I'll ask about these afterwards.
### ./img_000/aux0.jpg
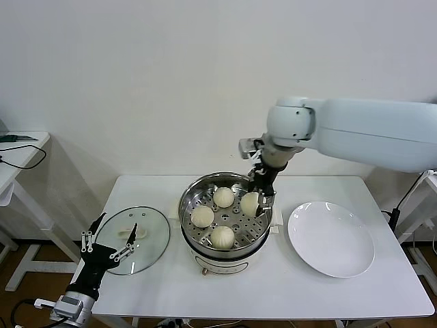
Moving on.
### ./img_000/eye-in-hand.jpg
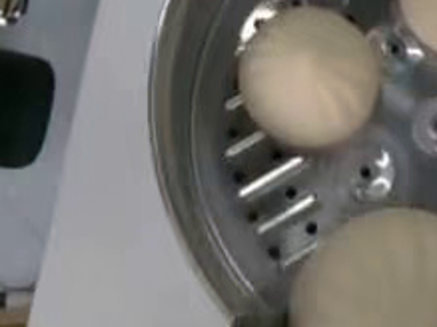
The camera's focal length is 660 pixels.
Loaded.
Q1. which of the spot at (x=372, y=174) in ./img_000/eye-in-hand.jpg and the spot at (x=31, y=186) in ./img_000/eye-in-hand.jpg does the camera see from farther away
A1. Checking the spot at (x=372, y=174) in ./img_000/eye-in-hand.jpg against the spot at (x=31, y=186) in ./img_000/eye-in-hand.jpg, the farther from the camera turns out to be the spot at (x=31, y=186) in ./img_000/eye-in-hand.jpg.

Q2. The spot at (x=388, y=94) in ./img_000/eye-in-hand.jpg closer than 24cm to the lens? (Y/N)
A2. N

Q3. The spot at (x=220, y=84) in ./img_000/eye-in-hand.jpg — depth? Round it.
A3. The range from the camera to the spot at (x=220, y=84) in ./img_000/eye-in-hand.jpg is 39cm.

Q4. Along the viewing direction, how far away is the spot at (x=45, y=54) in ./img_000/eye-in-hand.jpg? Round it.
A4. The spot at (x=45, y=54) in ./img_000/eye-in-hand.jpg lies at roughly 114cm from the camera.

